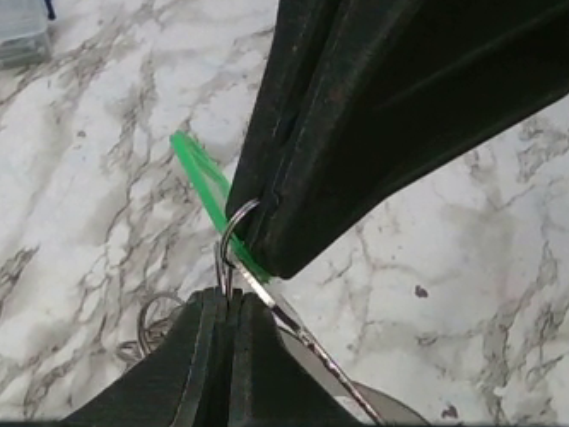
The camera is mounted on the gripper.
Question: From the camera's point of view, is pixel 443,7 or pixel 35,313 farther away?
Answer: pixel 35,313

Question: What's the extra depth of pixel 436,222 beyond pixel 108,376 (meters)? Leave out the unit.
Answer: 0.068

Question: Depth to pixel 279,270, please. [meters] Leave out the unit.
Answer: 0.138

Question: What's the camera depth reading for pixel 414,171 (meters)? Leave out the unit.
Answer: 0.145

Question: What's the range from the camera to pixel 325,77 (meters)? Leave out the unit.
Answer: 0.122

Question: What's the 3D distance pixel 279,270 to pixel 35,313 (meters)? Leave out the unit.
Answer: 0.325

